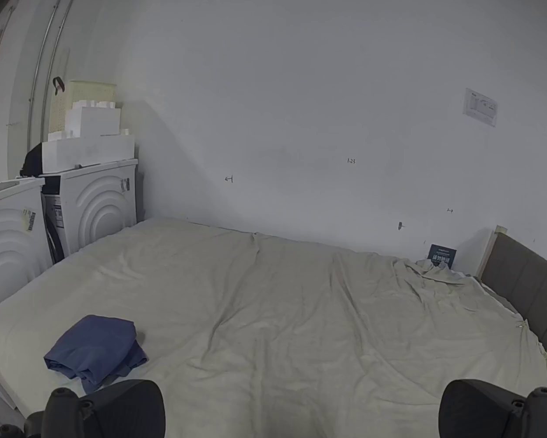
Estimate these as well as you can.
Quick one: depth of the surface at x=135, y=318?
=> Around 57.2 centimetres.
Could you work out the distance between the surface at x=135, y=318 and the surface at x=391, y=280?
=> Roughly 95.5 centimetres.
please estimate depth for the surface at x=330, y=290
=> Estimated at 82.1 centimetres.
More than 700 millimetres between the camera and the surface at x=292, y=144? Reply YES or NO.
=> YES.
